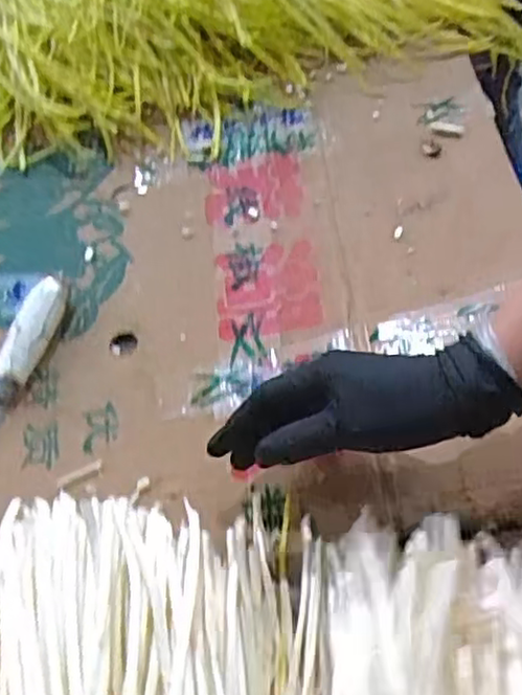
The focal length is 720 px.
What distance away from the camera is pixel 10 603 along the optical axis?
0.384m

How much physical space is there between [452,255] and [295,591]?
263 millimetres

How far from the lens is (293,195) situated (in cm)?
57.5

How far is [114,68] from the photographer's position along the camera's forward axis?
2.121 feet

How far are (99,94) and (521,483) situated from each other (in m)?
0.475

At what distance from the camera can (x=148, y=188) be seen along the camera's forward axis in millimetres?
601

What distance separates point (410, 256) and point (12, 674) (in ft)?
1.190

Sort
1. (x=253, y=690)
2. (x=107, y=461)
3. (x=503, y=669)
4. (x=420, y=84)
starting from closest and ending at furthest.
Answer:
(x=503, y=669) → (x=253, y=690) → (x=107, y=461) → (x=420, y=84)

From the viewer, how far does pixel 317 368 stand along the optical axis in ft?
1.228

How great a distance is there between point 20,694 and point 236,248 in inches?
13.02

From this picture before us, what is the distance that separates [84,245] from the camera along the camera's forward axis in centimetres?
57.8

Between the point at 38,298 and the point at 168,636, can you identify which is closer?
the point at 168,636

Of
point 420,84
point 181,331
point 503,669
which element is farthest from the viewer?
point 420,84

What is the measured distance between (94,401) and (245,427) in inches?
5.47

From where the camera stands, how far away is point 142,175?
2.045 ft

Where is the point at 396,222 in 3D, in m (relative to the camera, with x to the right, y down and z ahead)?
(0.105, -0.096, 0.546)

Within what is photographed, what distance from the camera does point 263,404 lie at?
0.397 metres

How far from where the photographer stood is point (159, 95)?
2.103 feet

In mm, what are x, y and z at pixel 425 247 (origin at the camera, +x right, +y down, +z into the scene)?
(123, -74, 527)

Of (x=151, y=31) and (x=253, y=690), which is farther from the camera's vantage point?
(x=151, y=31)

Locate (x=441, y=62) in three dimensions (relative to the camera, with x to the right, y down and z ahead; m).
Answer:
(0.163, -0.256, 0.637)

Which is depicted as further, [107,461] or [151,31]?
[151,31]

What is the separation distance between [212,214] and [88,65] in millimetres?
190
